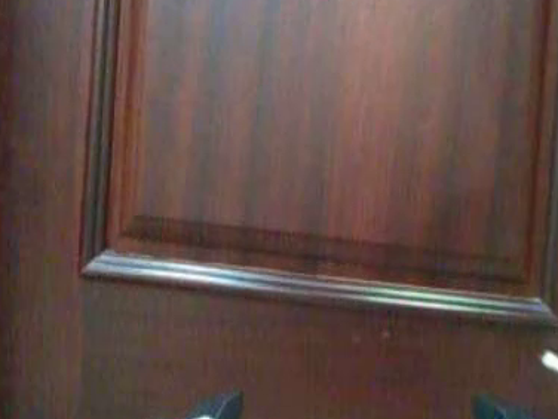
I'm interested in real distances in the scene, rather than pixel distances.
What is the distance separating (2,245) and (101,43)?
165 mm

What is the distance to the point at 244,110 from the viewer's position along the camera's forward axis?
1.493 ft

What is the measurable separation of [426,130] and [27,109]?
364 mm

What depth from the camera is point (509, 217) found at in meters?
0.427

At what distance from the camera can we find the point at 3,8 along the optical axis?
475mm

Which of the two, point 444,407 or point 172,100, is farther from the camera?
point 172,100

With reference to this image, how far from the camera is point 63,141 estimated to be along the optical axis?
46.9 centimetres

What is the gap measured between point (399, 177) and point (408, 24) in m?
0.106

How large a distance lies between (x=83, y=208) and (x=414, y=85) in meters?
0.315

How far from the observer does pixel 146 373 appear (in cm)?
45.7

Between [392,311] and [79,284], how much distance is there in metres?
0.288

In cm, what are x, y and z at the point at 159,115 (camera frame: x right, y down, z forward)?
(-10.7, -6.4, 46.2)

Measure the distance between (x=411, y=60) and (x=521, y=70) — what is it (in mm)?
102

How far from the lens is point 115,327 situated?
46.0 centimetres

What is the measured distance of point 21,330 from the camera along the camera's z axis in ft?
1.535

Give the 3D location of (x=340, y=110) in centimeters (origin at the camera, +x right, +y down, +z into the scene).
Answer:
(5.8, -6.8, 44.6)

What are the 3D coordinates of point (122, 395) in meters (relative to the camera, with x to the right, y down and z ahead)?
(-0.143, 0.129, 0.459)

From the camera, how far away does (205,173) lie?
457 millimetres

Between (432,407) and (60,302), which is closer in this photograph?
(432,407)

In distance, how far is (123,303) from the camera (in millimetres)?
460
